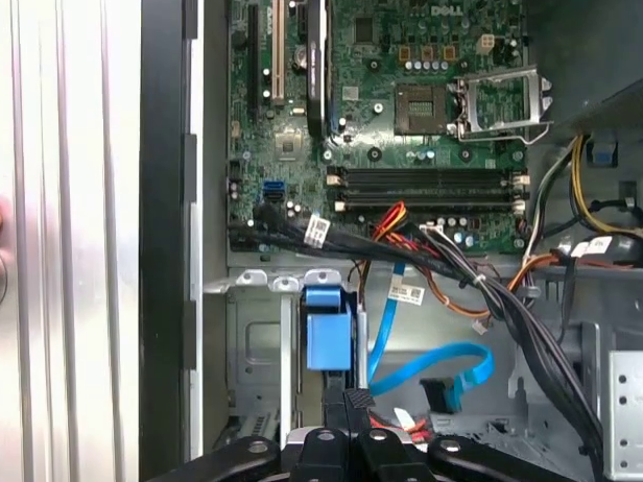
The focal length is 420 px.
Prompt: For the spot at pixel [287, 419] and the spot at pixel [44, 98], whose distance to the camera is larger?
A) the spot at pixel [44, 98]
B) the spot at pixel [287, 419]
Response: A

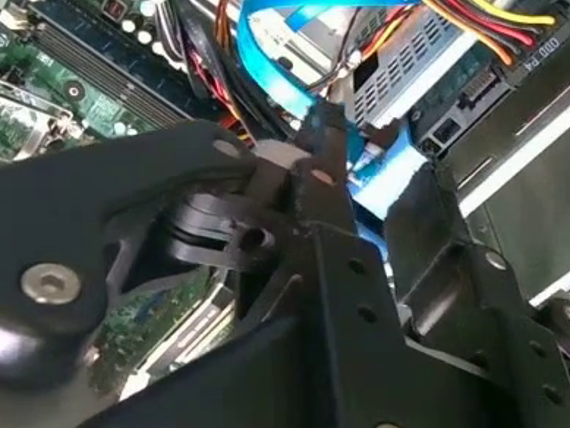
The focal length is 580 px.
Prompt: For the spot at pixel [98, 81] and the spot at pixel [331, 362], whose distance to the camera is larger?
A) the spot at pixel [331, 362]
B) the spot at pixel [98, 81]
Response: B

